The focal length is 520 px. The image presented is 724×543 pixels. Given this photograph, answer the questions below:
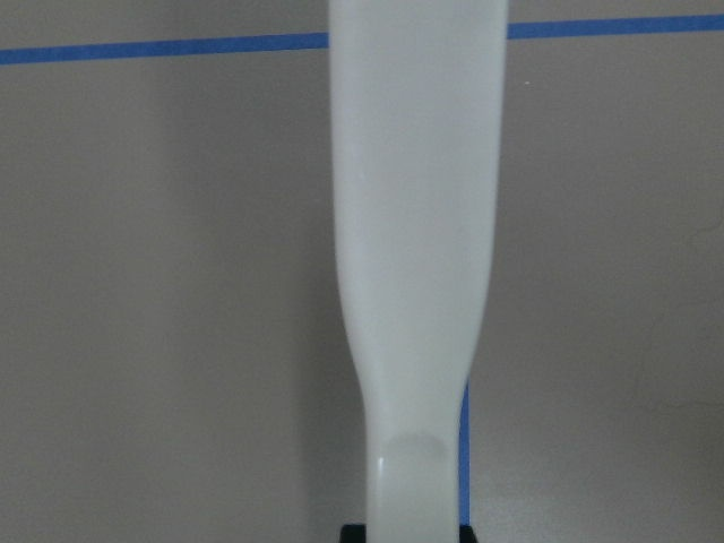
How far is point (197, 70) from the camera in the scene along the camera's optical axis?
1.154ft

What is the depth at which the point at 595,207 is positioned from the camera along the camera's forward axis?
351mm

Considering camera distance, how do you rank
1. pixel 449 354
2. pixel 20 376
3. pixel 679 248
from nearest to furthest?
pixel 449 354, pixel 679 248, pixel 20 376

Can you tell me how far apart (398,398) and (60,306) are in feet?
1.12

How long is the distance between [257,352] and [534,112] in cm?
24.9

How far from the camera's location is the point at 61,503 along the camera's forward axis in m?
0.38

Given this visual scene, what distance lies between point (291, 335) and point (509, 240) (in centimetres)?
16.4

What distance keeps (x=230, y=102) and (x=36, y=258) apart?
0.18 meters

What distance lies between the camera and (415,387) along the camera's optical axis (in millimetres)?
110

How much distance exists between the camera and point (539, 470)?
368 mm

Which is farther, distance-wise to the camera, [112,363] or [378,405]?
[112,363]

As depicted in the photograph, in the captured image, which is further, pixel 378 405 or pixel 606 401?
pixel 606 401

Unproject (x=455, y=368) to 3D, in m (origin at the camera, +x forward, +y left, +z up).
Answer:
(0.111, -0.019, -0.021)

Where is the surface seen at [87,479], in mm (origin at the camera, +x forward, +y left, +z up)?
(380, 201, -153)

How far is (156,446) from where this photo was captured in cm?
37.6

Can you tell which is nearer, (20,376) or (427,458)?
(427,458)

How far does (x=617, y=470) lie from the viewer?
14.41 inches

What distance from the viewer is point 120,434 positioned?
37.6cm

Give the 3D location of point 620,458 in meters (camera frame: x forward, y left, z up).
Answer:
(0.365, -0.180, -0.132)

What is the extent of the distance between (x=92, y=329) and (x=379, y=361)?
1.070ft

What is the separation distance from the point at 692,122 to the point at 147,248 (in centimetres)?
37.6

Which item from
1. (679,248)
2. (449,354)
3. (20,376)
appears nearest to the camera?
(449,354)

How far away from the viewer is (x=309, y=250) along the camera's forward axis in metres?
0.36
